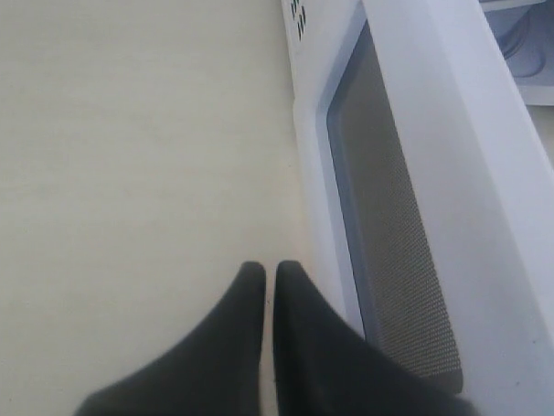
the spot at x=408, y=314 compared to the spot at x=160, y=58, nearer - The spot at x=408, y=314.
3D dist the spot at x=545, y=238 to the spot at x=549, y=137 - 45.5 centimetres.
foreground pick, the spot at x=406, y=26 vs the spot at x=549, y=137 - The spot at x=406, y=26.
depth at the spot at x=298, y=303 - 9.3 centimetres.
